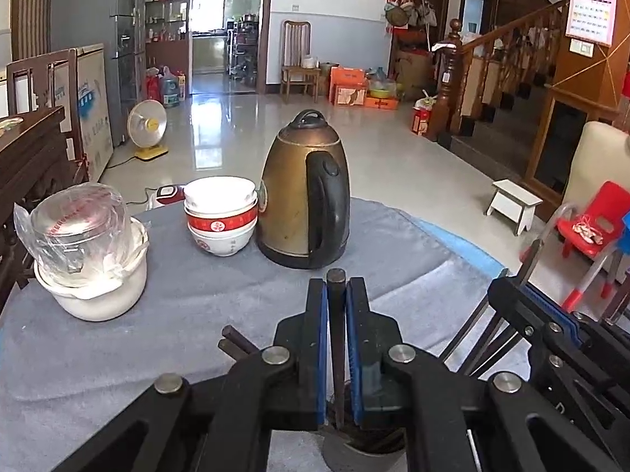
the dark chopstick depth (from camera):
12.0 cm
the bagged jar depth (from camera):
33.1 cm
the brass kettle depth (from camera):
48.5 cm
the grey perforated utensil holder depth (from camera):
21.2 cm
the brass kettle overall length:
24.0 cm
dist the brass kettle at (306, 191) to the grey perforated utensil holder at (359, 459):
35.2 cm
